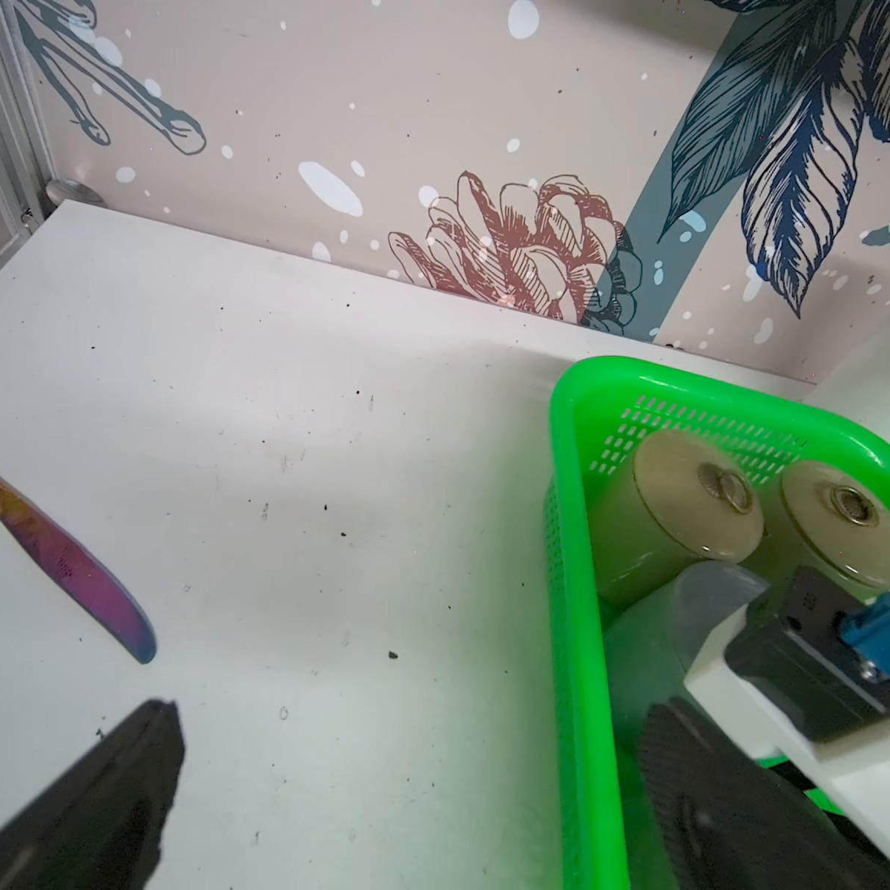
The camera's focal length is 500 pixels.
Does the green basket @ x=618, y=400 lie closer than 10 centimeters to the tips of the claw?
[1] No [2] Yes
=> 1
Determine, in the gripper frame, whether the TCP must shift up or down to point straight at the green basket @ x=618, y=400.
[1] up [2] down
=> 2
